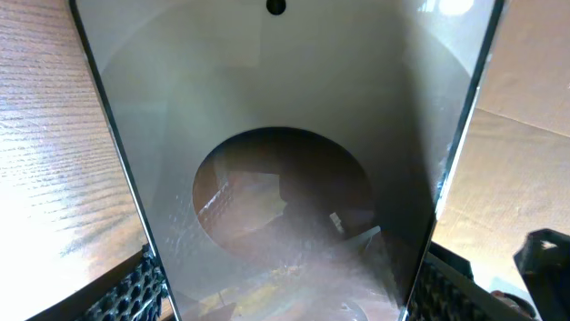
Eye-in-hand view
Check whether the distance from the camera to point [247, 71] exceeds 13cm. no
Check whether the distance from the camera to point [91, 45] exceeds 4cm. yes
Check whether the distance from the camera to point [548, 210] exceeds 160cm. no
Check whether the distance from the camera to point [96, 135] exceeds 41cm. no
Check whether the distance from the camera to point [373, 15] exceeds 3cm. yes
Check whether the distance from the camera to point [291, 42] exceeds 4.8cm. yes
